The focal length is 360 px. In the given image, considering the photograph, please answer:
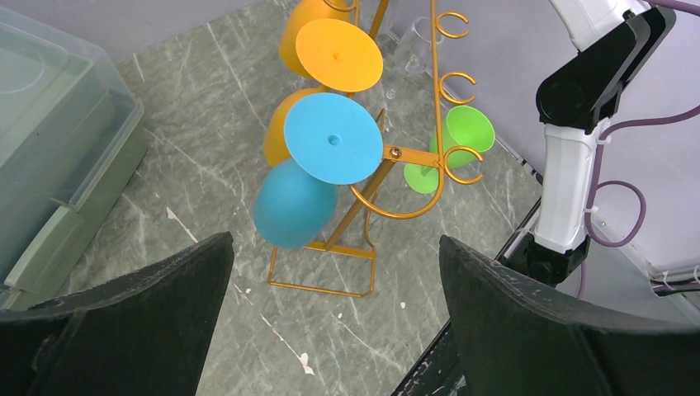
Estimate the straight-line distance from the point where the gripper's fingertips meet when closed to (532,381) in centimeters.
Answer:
9.0

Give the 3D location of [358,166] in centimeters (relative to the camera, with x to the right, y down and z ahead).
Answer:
(0.7, -2.4, 25.6)

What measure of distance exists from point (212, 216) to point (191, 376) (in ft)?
1.531

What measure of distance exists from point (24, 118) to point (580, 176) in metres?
0.614

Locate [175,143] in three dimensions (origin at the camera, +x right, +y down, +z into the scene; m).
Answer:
(-0.282, -0.092, 0.576)

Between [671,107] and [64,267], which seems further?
[671,107]

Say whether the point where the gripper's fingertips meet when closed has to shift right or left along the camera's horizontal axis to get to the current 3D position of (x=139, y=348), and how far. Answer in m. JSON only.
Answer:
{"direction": "left", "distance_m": 0.044}

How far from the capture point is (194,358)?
11.3 centimetres

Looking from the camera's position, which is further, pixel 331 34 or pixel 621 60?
pixel 621 60

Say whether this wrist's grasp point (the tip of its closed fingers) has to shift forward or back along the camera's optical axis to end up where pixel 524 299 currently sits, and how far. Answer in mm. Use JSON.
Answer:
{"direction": "back", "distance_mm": 67}

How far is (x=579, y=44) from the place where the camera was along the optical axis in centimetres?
38.3

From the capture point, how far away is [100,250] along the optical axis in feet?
1.601

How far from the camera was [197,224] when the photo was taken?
0.538 meters

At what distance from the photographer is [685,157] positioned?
23.98 inches

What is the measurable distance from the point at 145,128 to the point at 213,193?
156 millimetres

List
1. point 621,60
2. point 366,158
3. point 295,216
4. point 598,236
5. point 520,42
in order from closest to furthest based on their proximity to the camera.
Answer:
point 366,158 → point 295,216 → point 621,60 → point 520,42 → point 598,236

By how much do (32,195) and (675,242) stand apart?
40.68 inches

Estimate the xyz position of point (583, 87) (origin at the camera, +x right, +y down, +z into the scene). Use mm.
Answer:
(262, -126, 394)

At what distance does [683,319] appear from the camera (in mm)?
731

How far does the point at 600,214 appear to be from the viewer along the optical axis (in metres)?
0.779

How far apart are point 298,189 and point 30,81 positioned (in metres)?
0.287

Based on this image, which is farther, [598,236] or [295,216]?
[598,236]

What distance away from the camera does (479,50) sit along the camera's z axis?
74.4 cm

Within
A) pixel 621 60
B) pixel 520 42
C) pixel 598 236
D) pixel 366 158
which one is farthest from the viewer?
pixel 598 236

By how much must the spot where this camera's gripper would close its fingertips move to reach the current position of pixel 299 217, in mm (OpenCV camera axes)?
(-39, -2, 178)

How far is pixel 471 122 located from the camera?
0.564 meters

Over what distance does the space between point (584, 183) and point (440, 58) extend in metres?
0.480
